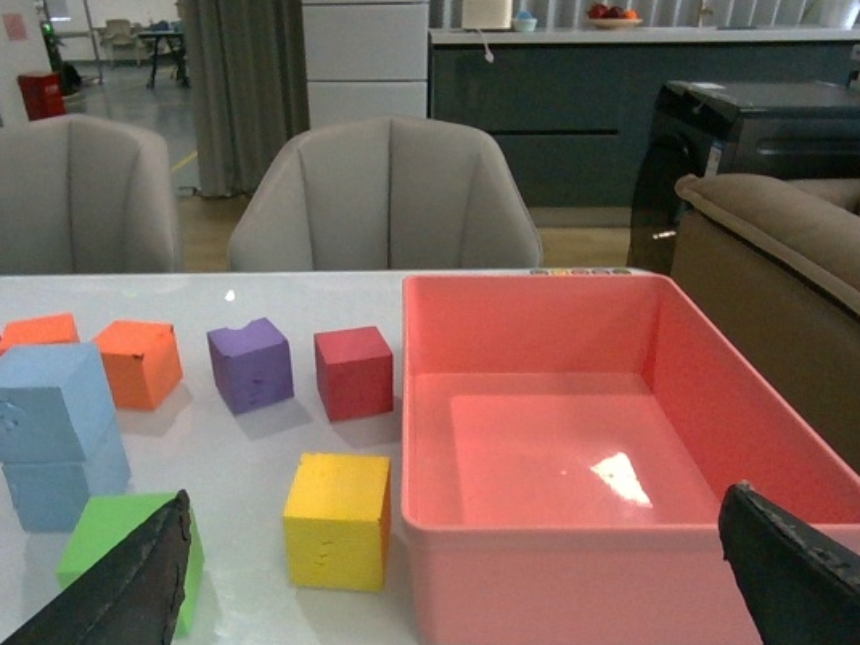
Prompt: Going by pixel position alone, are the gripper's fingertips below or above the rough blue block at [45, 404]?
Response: In the picture, the gripper's fingertips are below the rough blue block at [45, 404].

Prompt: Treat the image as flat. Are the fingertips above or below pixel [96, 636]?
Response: In the image, the fingertips are above pixel [96, 636].

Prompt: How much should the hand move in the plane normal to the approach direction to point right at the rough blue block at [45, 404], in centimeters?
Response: It's 21.9 centimeters left and 15.5 centimeters down.

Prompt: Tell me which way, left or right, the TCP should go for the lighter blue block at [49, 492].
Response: That's left.

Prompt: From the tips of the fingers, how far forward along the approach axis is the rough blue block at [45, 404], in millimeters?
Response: 260 millimeters in the pointing direction.

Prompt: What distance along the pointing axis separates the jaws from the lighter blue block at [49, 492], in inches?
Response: About 10.2 inches, forward only.

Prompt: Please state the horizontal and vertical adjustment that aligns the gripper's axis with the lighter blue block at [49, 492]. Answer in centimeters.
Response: Shift 23.6 centimeters left and 22.9 centimeters down.

